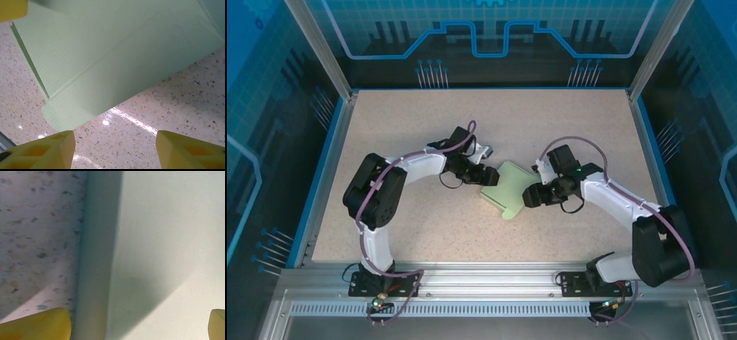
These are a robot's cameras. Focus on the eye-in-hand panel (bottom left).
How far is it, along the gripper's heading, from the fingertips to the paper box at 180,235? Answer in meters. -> 0.033
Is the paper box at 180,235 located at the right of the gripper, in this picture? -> Yes
